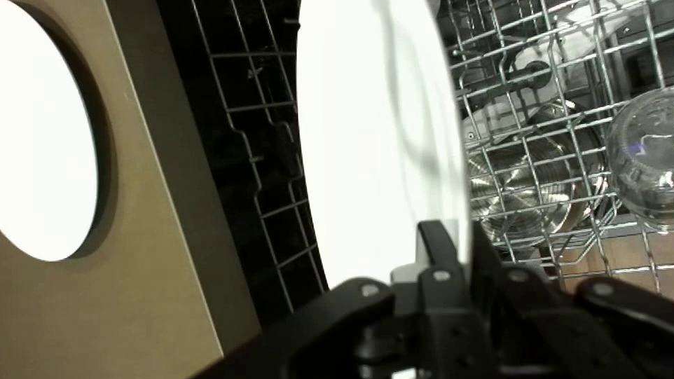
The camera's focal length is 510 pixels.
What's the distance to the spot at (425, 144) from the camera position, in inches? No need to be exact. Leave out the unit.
7
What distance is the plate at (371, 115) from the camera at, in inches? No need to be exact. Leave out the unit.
9
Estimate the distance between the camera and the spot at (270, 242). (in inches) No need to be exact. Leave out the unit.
21
